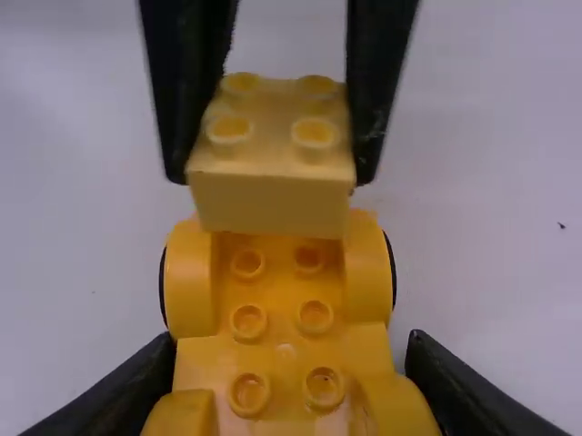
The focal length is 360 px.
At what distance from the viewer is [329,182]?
2.70 inches

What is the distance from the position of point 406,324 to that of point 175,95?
9.0 centimetres

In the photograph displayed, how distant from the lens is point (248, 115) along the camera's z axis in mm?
76

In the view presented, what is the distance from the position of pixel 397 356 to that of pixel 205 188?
0.074 metres

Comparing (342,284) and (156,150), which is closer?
(342,284)

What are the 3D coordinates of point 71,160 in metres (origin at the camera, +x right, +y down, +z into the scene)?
(-0.098, -0.027, 0.156)

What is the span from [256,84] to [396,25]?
0.034 meters

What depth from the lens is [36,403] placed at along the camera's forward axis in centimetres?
9.8

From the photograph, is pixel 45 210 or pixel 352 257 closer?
pixel 352 257

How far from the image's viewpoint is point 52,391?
9.9cm

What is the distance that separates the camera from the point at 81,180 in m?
0.149

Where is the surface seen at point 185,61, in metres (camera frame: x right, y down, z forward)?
(-0.019, -0.028, 0.062)

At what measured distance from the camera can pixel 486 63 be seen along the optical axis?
0.649ft

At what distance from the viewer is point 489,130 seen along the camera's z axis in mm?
164

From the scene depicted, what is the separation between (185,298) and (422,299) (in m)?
0.074

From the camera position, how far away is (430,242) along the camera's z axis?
127mm

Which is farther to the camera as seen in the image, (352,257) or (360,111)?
(352,257)

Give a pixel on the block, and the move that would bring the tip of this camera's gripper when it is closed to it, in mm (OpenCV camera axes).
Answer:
(272, 196), offset (-5, -40, -23)
